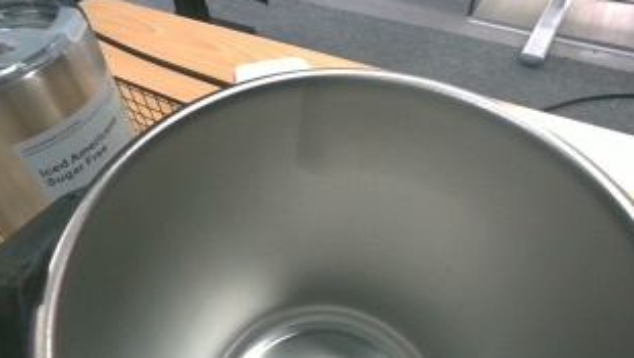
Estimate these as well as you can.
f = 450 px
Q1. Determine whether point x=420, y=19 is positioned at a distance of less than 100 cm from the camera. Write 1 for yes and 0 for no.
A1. 0

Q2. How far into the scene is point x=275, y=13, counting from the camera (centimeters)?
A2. 181.2

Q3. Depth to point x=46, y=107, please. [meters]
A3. 0.175

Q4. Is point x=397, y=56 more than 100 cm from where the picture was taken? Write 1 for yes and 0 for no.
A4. 1

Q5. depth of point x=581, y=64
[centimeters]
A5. 150.8

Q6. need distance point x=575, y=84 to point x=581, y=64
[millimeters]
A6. 115

